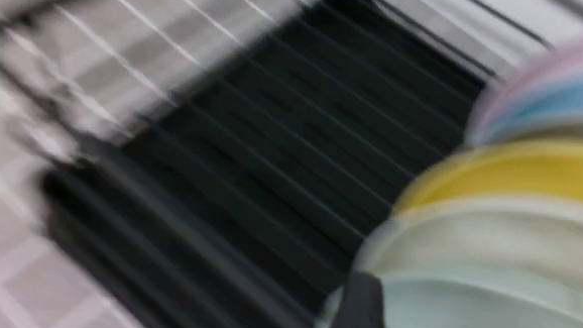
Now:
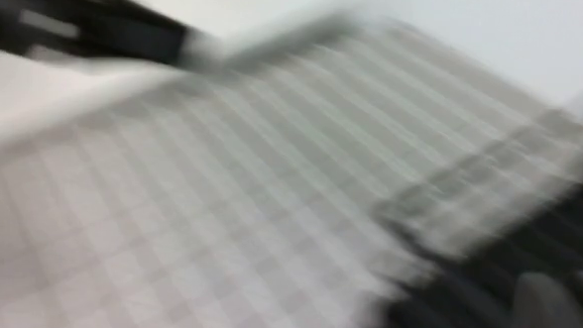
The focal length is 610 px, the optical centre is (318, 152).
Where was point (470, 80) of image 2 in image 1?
out of view
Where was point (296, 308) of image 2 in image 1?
out of view
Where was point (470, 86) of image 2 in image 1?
out of view
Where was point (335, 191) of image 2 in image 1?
out of view
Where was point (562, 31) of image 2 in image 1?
out of view
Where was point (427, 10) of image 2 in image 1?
out of view
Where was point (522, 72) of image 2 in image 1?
out of view
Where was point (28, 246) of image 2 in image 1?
out of view
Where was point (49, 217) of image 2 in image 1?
out of view
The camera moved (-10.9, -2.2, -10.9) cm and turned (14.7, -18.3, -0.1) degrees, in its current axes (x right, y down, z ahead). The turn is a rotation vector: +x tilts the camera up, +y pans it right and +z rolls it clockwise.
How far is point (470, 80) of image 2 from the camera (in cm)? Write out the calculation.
Same point in image 1: out of view, so can't triangulate
Depth: about 68.6 cm
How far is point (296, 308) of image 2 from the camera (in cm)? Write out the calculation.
Same point in image 1: out of view, so can't triangulate
Depth: about 48.1 cm
